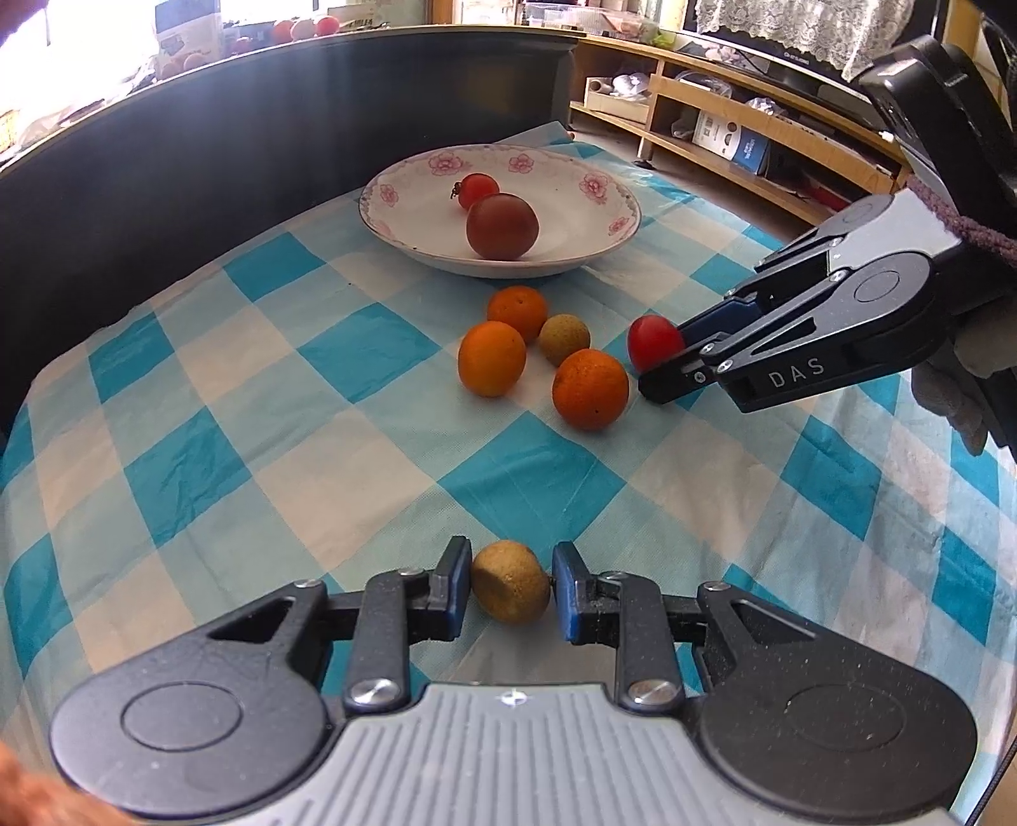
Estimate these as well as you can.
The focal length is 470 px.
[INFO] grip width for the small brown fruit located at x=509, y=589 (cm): 2
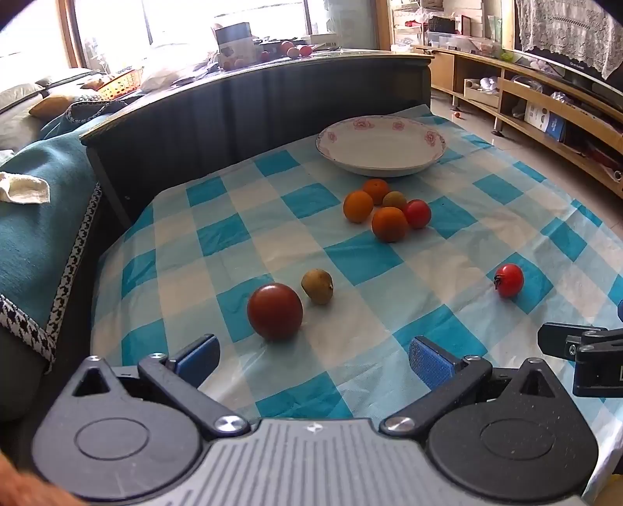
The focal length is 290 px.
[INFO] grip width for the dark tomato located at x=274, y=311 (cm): 4
